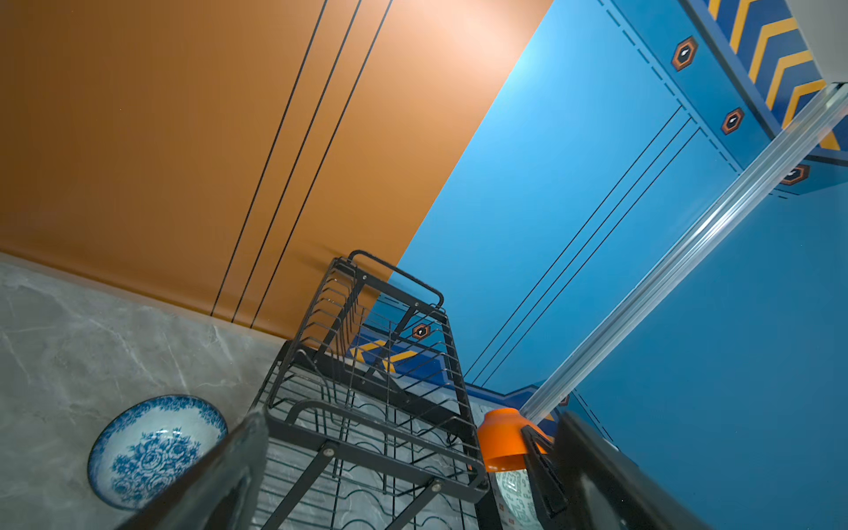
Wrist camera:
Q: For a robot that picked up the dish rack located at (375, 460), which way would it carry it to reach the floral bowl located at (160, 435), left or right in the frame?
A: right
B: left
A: B
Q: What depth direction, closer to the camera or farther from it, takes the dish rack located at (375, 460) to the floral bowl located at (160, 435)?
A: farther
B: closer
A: A
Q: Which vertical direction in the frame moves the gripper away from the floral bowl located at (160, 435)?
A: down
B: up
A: B
